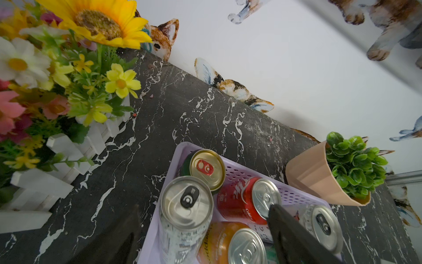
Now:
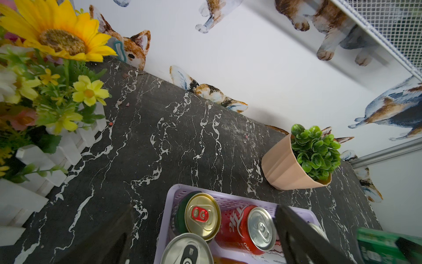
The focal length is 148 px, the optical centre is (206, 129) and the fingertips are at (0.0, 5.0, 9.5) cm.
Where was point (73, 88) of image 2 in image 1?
[105, 77]
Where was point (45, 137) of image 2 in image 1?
[74, 126]
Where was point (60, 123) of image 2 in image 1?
[90, 114]
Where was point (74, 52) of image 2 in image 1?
[110, 36]
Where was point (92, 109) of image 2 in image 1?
[121, 101]
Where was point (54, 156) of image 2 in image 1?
[81, 146]
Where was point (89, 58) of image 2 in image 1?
[126, 44]
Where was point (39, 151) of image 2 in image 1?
[67, 141]
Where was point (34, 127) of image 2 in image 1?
[65, 115]
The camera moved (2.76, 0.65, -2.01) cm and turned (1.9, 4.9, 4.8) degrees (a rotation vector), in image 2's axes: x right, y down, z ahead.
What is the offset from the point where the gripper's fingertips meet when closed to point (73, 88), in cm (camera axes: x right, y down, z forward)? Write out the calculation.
Same point in image 1: (105, 77)
Lens distortion: small
Without the rotation = (105, 77) rotated by (-1.9, -4.9, -4.8) degrees = (82, 89)
Shift in x = 82 - 73 = 9 px, too small to triangulate
Estimated depth ≈ 16.1 cm
Right of the camera ≈ -14.6 cm
Down from the camera ≈ -4.1 cm
Offset = (right, down, depth) - fingertips = (-14.6, -4.1, 16.1) - (0.0, 5.0, 9.5) = (-14.6, -9.1, 6.6) cm
Between the fingers? no
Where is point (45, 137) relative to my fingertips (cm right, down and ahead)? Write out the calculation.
Same point in image 1: (74, 126)
Lens distortion: small
Without the rotation = (74, 126) rotated by (-1.9, -4.9, -4.8) degrees = (50, 143)
Shift in y = 143 - 137 = 6 px, too small to triangulate
Estimated depth ≈ 18.1 cm
Right of the camera = (x - centre x) * depth / focal length = (45 - 206) * 18.1 / 148 = -19.7 cm
Down from the camera = (y - centre y) * depth / focal length = (137 - 129) * 18.1 / 148 = 1.0 cm
Offset = (right, down, depth) - fingertips = (-19.7, 1.0, 18.1) - (0.0, 5.0, 9.5) = (-19.7, -4.0, 8.6) cm
Between the fingers? no
